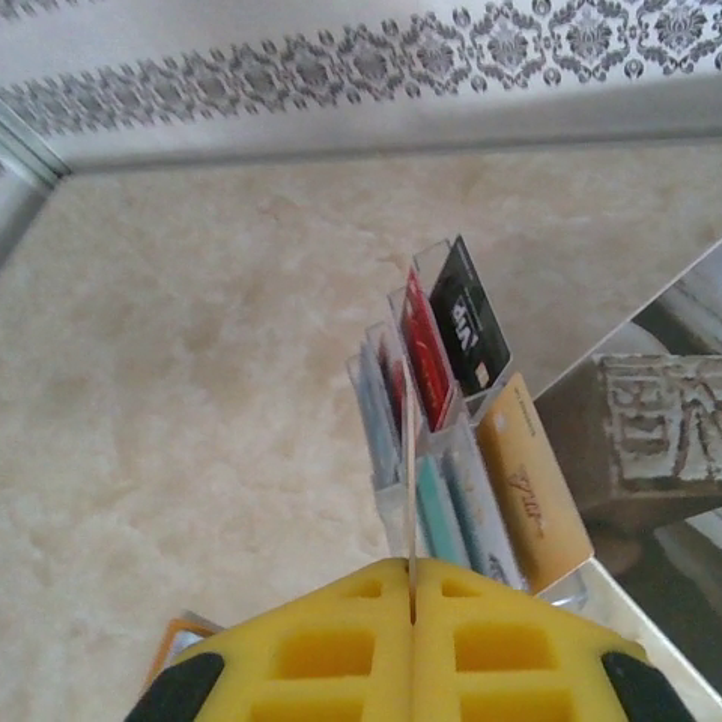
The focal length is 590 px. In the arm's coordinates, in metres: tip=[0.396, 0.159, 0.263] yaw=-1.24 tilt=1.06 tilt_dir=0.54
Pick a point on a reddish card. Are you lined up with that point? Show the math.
Reddish card: pixel (429, 361)
Where the gripper would land, going straight down: (584, 694)
Error right in the picture ≈ -0.048 m
Error up in the picture ≈ 0.155 m
Picture right, in the arm's axes = (cos(yaw), sin(yaw)) = (cos(-1.24), sin(-1.24)) = (0.325, -0.946)
Picture up, in the arm's axes = (-sin(yaw), cos(yaw)) = (0.946, 0.325)
Move = error right × picture right + error up × picture up = -0.048 × (0.325, -0.946) + 0.155 × (0.946, 0.325) = (0.131, 0.096) m
New position = tip + move = (0.396, 0.159) + (0.131, 0.096) = (0.527, 0.255) m
Distance to move = √(0.131² + 0.096²) = 0.162 m
Lined up (within 0.02 m)? 0.162 ≥ 0.02, so no
